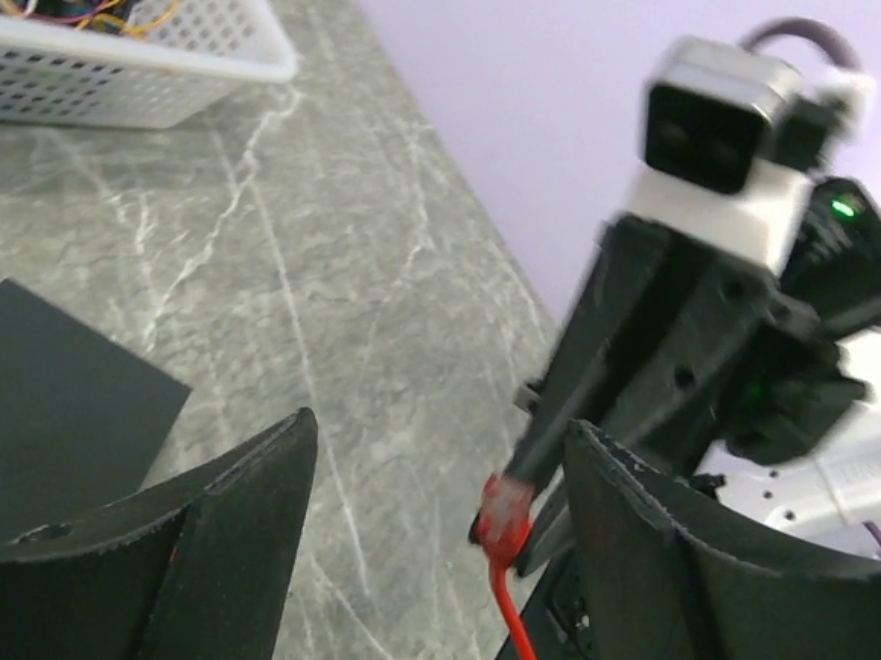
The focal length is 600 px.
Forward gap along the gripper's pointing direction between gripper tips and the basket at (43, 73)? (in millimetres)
209
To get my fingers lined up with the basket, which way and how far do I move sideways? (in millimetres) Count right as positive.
-203
